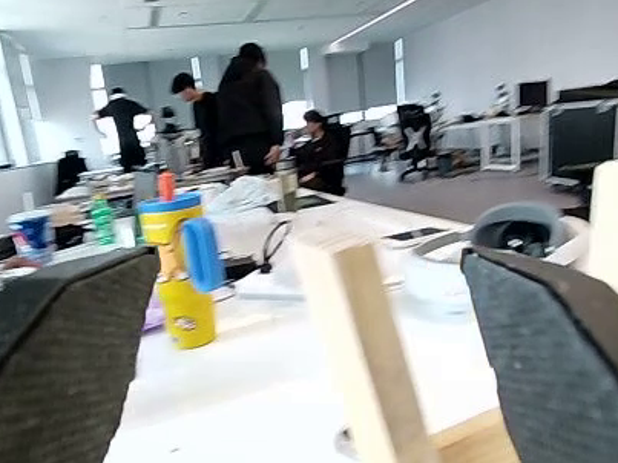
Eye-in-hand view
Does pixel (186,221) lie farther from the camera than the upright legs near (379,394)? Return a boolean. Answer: true
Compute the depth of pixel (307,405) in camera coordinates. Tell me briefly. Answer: Roughly 46.7 cm from the viewpoint.
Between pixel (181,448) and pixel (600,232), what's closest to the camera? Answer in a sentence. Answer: Pixel (600,232) is closer.
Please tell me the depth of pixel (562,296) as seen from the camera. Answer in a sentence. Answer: Its depth is about 6.4 cm.
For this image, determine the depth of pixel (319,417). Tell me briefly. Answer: 44.4 cm from the camera.
